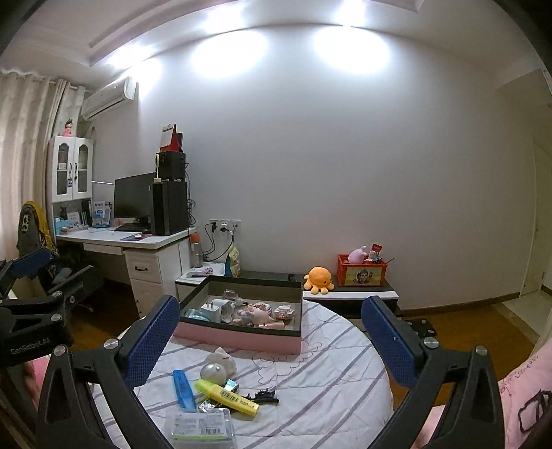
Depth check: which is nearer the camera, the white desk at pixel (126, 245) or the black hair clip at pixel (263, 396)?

the black hair clip

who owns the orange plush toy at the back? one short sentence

I can't tell who owns it from the photo.

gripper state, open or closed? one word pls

Open

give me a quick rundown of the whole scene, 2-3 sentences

A gripper with blue jaws is over a white patterned table holding a few small items and an open box full of more things. Behind it is a plain pale wall, with a desk, a monitor and a white cabinet on the left. An orange plush toy and a red box sit on a low surface against the wall.

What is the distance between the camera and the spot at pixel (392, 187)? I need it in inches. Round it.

55 inches

